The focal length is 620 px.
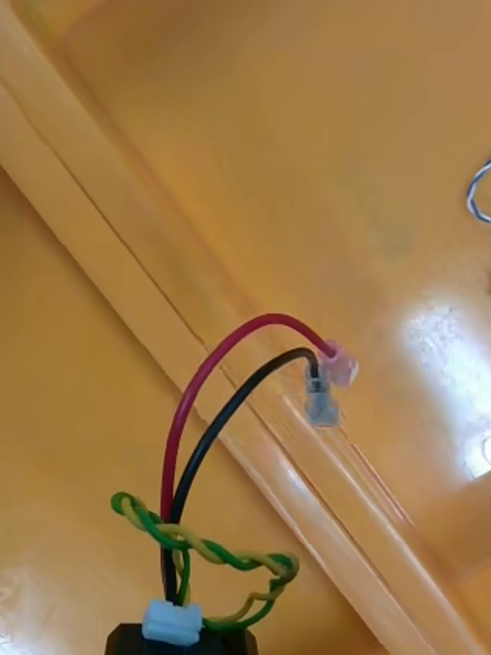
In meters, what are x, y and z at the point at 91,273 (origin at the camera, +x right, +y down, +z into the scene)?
(-0.049, -0.017, 0.191)

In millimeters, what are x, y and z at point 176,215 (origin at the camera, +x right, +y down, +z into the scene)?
(-28, -45, 251)

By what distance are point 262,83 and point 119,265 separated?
4.13 inches

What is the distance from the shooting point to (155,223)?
0.190 meters

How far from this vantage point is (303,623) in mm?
305

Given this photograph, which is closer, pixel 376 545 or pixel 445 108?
pixel 376 545

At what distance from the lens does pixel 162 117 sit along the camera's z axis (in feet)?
0.802

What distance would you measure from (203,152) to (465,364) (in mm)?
147

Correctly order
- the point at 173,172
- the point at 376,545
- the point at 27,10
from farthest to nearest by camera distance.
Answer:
the point at 173,172 > the point at 376,545 > the point at 27,10

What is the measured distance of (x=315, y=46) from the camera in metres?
0.245

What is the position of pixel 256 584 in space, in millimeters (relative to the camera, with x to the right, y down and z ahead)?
(5, 125, 297)

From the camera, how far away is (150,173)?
0.812ft

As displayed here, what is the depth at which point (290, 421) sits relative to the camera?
21.1 cm

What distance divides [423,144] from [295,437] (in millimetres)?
133

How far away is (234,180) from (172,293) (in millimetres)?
78

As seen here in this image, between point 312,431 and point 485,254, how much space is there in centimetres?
11.8

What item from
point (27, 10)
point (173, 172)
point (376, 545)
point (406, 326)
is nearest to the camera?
point (27, 10)

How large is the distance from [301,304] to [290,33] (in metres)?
0.107

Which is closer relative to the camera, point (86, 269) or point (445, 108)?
point (86, 269)

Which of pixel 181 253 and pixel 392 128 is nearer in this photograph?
pixel 181 253

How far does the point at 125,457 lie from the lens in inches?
10.78

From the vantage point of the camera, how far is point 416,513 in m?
0.297

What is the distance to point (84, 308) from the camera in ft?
0.841
